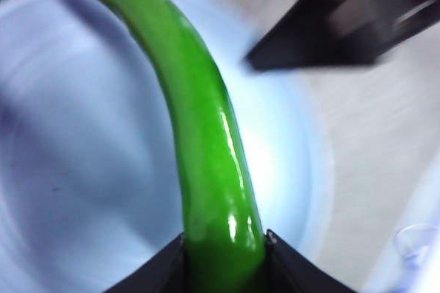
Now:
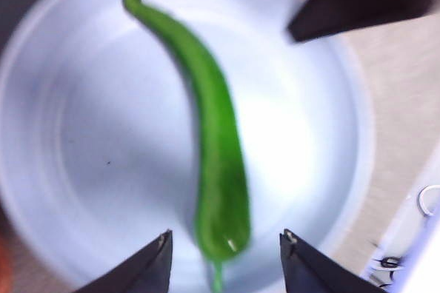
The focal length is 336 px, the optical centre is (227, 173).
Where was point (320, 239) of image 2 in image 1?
hidden
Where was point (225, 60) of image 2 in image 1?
hidden
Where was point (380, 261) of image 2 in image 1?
out of view
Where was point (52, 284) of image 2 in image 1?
out of view
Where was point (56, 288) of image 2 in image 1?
out of view
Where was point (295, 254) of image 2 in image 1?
on the gripper
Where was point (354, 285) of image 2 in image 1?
on the gripper
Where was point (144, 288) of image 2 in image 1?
on the gripper
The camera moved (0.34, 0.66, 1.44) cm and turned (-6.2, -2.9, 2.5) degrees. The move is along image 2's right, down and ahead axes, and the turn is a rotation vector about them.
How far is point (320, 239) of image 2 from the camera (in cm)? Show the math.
Match in image 1: hidden, so can't triangulate
Depth ≈ 28.9 cm
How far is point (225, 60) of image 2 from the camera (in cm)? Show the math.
Match in image 1: hidden, so can't triangulate
Depth ≈ 28.5 cm
